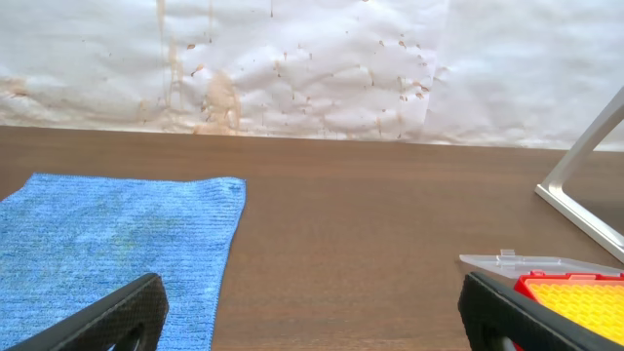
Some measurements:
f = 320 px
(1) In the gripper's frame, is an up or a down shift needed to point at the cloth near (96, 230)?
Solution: Down.
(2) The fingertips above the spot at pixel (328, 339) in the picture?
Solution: Yes.
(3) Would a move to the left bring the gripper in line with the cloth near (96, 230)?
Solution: Yes.
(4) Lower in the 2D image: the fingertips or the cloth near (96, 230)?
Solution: The fingertips.
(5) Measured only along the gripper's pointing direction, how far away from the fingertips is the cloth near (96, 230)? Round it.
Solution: 0.21 meters.
